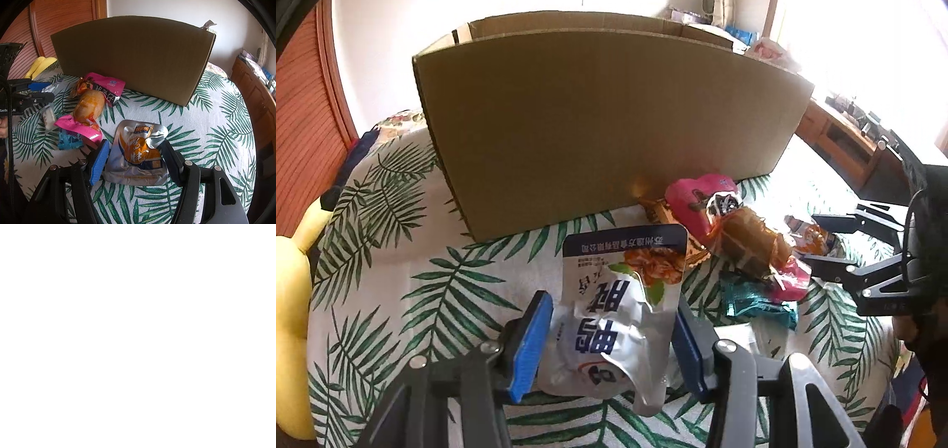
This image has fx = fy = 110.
(1) Point (x=81, y=63) closer than point (x=66, y=188)? (yes/no)
Solution: no
(2) Please determine whether the orange-brown vacuum pack near (x=90, y=105) is closer to the camera than the pink pack near (x=107, y=84). (yes/no)
Solution: yes
(3) Can you tell how far the white pack near (x=48, y=115) is from the camera? Give it in mm.
Solution: 129
(4) how much further is point (x=140, y=145) than point (x=190, y=172) from the cam
Give it in mm.
Solution: 46
(5) I need to know which is nearer the camera, point (x=121, y=80) or the teal wrapper near (x=69, y=139).
Solution: teal wrapper near (x=69, y=139)
(6) Point (x=93, y=138) is how far from the camera? Give it in mm.
Solution: 112
(7) Camera-to-point (x=191, y=134) range? Give it in mm.
Solution: 131
